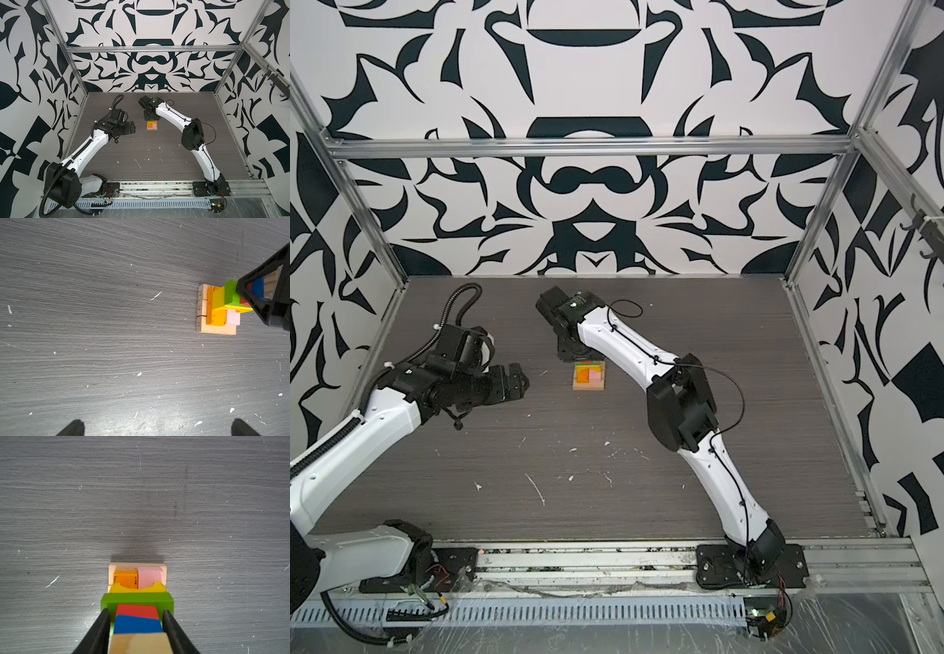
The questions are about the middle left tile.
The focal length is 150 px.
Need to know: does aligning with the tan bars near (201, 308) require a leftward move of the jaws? no
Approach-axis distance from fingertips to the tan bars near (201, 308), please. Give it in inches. 7.6 inches
